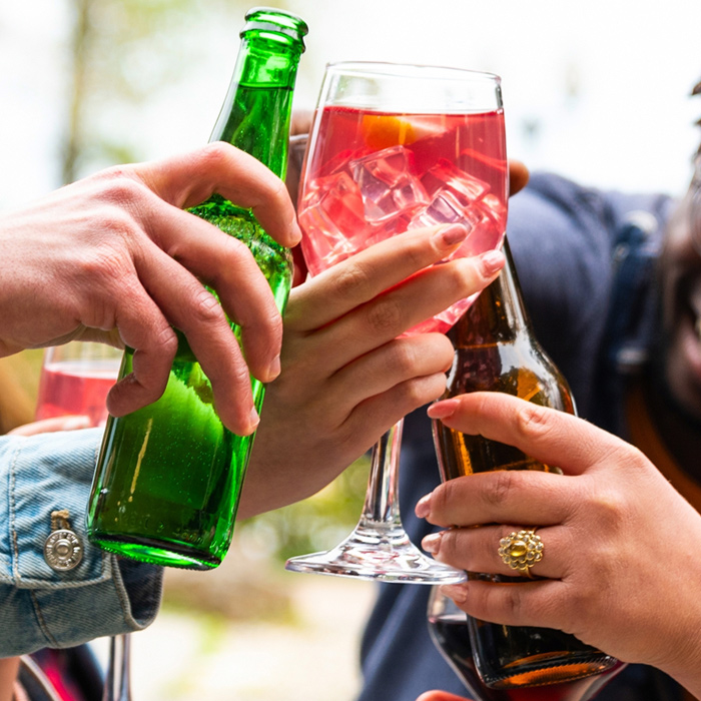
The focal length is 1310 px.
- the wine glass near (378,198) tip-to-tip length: 19.7 cm
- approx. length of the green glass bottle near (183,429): 22.5 cm
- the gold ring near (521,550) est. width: 1.8 cm
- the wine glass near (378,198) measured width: 7.7 cm
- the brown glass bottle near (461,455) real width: 4.9 cm
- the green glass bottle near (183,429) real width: 5.7 cm
